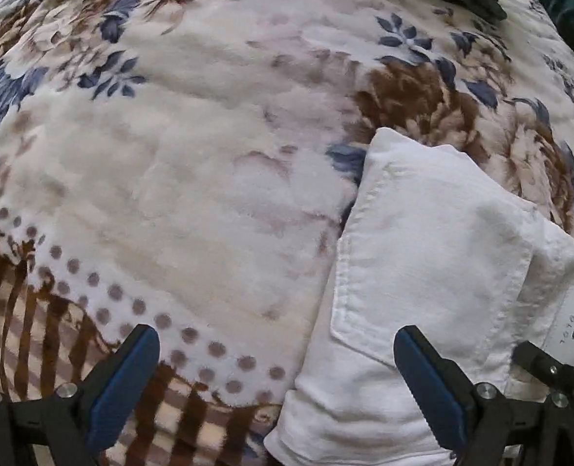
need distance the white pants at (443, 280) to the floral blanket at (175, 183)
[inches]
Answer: Roughly 7.0 inches.
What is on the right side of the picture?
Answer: It is a white piece of clothing with visible seams.
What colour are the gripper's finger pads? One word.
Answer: Blue
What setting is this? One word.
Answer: Bed
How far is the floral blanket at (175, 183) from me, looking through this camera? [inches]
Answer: Roughly 7.3 inches.
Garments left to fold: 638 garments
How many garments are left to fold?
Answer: 638 garments
